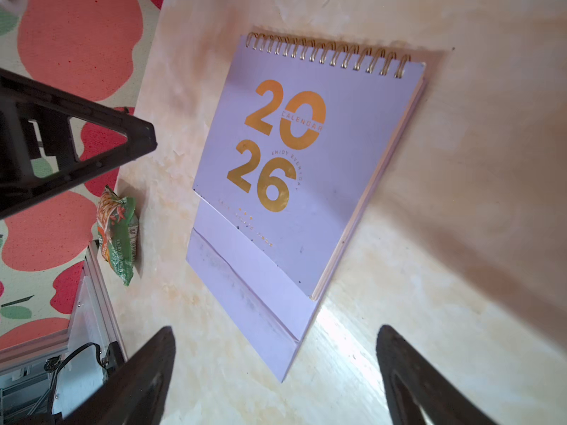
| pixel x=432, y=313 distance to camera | 13 centimeters |
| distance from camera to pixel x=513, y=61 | 11 centimeters |
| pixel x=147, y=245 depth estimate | 32 centimeters |
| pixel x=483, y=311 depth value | 12 centimeters |
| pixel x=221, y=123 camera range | 23 centimeters |
